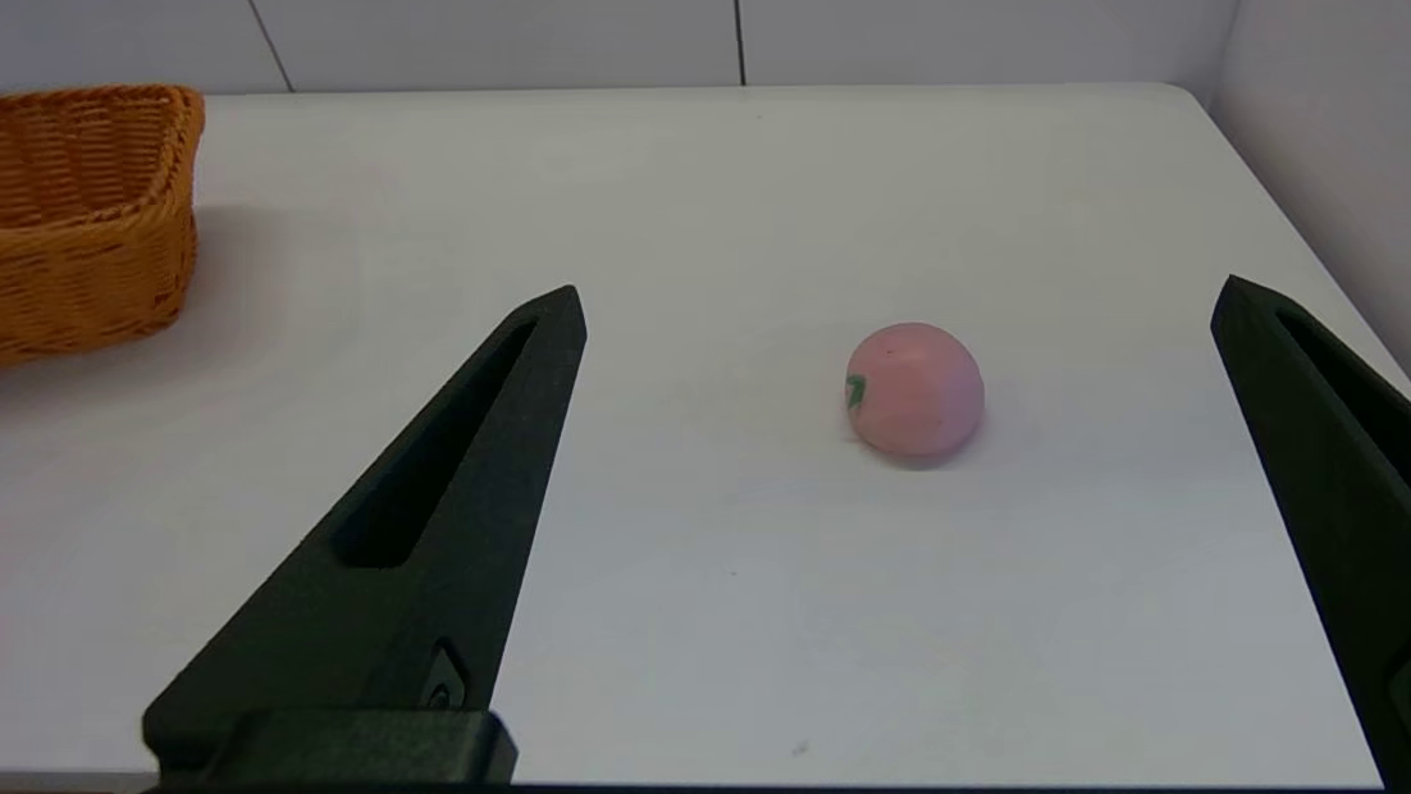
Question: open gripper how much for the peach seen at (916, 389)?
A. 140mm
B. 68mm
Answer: B

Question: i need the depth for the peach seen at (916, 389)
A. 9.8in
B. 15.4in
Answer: B

